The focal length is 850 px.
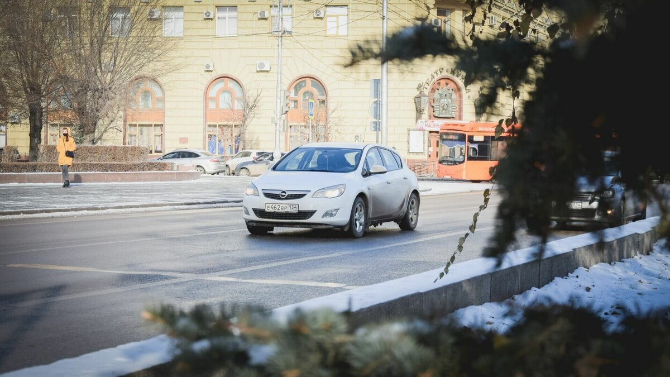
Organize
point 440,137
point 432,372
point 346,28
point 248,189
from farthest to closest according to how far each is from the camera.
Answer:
point 346,28 → point 440,137 → point 248,189 → point 432,372

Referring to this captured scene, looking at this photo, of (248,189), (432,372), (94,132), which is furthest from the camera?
(94,132)

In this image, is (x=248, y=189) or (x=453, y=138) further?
(x=453, y=138)

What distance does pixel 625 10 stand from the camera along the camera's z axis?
1.95 metres

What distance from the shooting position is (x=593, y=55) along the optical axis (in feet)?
6.29

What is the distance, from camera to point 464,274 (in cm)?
567

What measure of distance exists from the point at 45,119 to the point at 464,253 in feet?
99.3

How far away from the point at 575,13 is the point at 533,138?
0.36m

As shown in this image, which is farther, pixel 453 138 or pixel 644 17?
pixel 453 138

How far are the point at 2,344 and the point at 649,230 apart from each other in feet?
24.1

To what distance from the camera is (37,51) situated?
31812mm

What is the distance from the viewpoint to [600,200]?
231cm

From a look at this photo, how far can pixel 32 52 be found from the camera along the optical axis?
3177 centimetres

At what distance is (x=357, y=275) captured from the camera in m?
9.05

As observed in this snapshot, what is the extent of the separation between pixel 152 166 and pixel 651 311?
3267 cm

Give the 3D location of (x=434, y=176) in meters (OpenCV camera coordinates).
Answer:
(6.04, -0.71, 51.81)

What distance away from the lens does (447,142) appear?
140 feet

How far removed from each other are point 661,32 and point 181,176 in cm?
3163

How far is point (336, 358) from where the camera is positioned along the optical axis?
1.60 m

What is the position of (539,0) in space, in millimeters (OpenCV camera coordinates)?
(604, -555, 2529)

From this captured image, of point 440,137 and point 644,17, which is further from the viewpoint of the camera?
point 440,137

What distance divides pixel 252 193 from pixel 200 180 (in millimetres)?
21573

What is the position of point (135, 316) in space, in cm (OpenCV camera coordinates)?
(-155, 99, 662)
